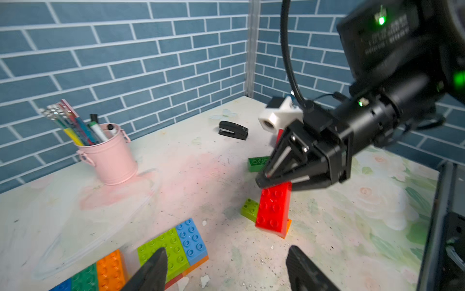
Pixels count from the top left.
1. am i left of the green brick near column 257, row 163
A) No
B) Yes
B
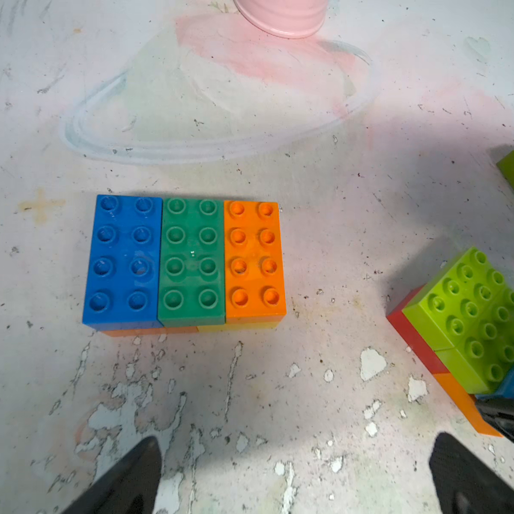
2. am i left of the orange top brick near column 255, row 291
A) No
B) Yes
A
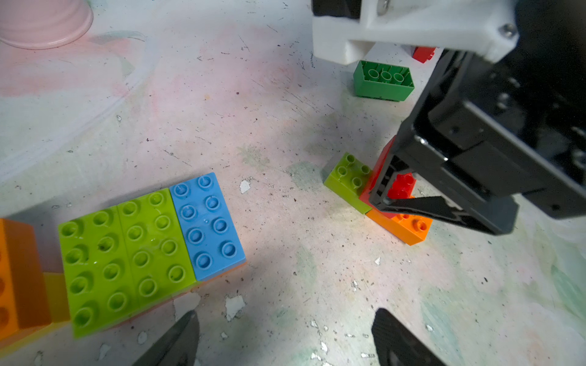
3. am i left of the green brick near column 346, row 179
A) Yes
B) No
A
